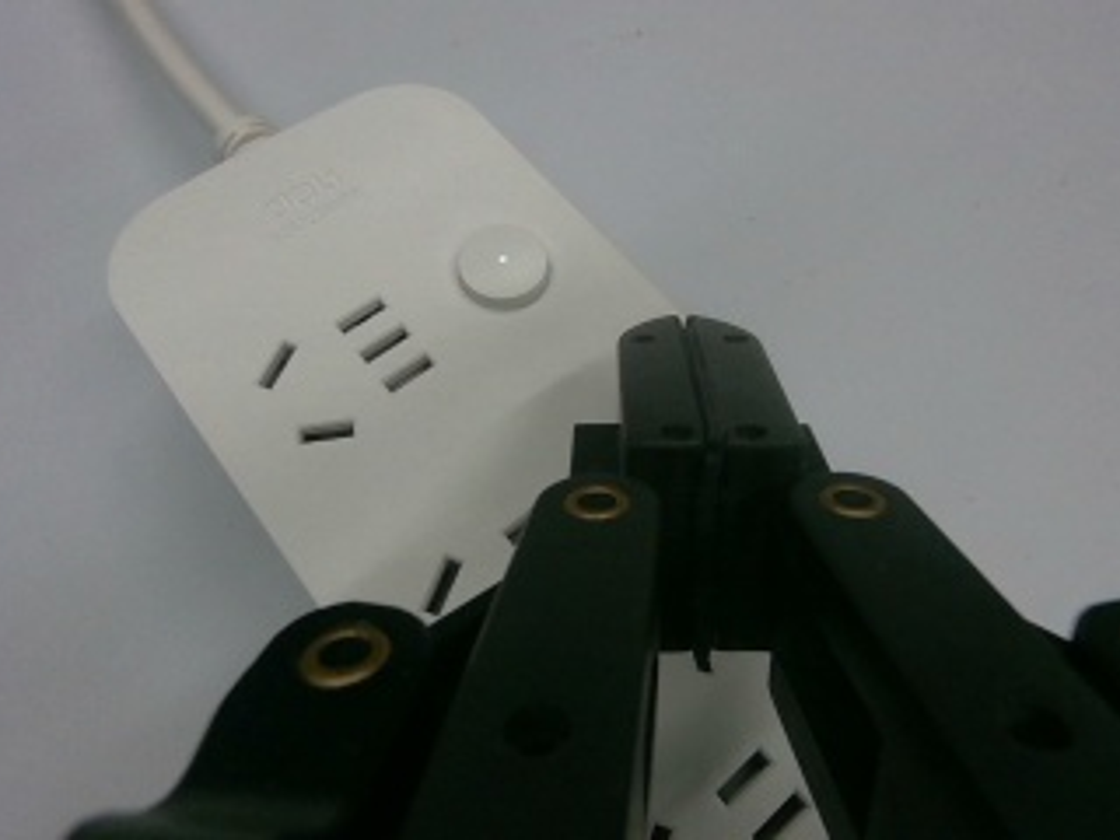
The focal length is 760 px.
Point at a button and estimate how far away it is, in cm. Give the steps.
Pixel: (502, 267)
Edges: (460, 266), (547, 266)
Size in the image = 547 - 460 = 87 px
Physical size ~ 1.4 cm
Depth = focal length * physical size / size in the image = 760 * 1.4 / 87 = 12.2 cm
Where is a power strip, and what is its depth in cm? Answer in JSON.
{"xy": [379, 302], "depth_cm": 11.9}
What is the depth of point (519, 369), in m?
0.115
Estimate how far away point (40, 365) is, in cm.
14.3
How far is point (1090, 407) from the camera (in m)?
0.152
